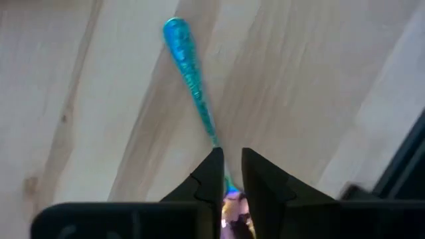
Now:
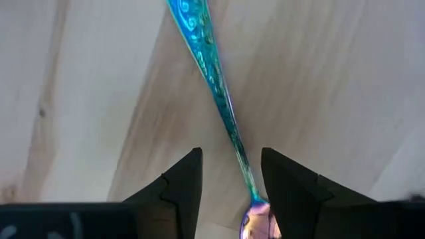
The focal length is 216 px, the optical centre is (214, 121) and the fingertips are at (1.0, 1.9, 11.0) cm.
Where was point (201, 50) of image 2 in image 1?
[188, 74]
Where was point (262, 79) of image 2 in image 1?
[234, 94]
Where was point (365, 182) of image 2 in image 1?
[313, 174]
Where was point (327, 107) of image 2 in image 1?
[283, 113]
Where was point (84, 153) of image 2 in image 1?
[95, 151]
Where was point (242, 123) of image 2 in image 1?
[219, 126]
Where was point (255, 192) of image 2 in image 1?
[230, 182]
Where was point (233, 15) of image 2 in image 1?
[212, 49]
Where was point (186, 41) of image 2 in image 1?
[177, 67]
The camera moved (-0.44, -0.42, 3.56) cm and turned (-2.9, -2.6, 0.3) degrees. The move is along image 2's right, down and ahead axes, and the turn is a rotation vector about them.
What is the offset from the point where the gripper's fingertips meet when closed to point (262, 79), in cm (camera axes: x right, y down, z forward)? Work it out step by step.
In image 1: (234, 94)
Lens distortion: small
Corrected for the turn = (234, 94) rotated by (2.9, 2.6, -0.3) degrees = (244, 83)
Parallax in x = 244 − 262 = -18 px
Pixels from centre = 244 − 214 = 30 px
Depth = (focal length × move right − pixels from centre × move ahead) / parallax = (216 × (-0.44) − 30 × 3.56) / (-18) = (-95.04 − 106.8) / (-18) = -201.84 / (-18) = 11.2 cm
Right of the camera = (x − centre x) × depth / focal length = (262 − 214) × 11.2 / 216 = 2.5 cm
Down from the camera = (y − centre y) × depth / focal length = (79 − 121) × 11.2 / 216 = -2.2 cm
Offset = (right, down, depth) − fingertips = (2.5, -2.2, 11.2) − (1.0, 1.9, 11.0) = (1.5, -4.1, 0.2) cm
Would closing now pinch that exact spot? no
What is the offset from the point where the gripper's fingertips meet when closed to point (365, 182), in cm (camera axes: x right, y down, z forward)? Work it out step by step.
In image 1: (313, 174)
Lens distortion: small
Corrected for the turn = (313, 174) rotated by (2.9, 2.6, -0.3) degrees = (324, 163)
Parallax in x = 324 − 365 = -41 px
Pixels from centre = 324 − 214 = 110 px
Depth = (focal length × move right − pixels from centre × move ahead) / parallax = (216 × (-0.44) − 110 × 3.56) / (-41) = (-95.04 − 391.6) / (-41) = -486.64 / (-41) = 11.9 cm
Right of the camera ≈ 8.5 cm
Down from the camera ≈ 3.4 cm
Offset = (right, down, depth) − fingertips = (8.5, 3.4, 11.9) − (1.0, 1.9, 11.0) = (7.5, 1.5, 0.9) cm
Would closing now pinch that exact spot? no
